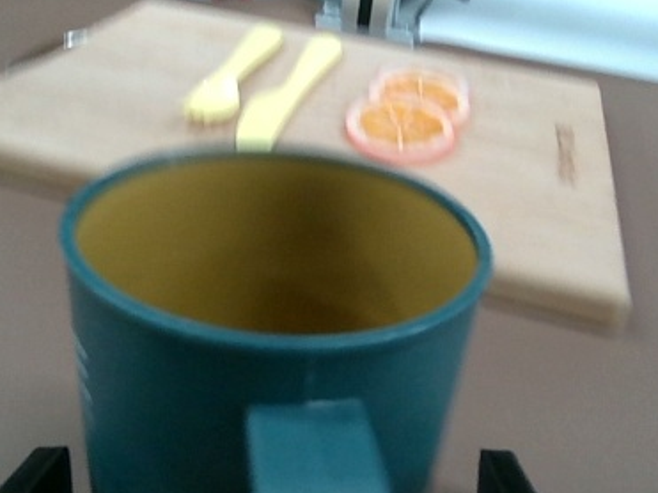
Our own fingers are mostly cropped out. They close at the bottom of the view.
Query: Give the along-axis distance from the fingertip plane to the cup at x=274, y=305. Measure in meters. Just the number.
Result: 0.010
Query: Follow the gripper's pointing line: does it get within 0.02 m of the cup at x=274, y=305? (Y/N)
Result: N.
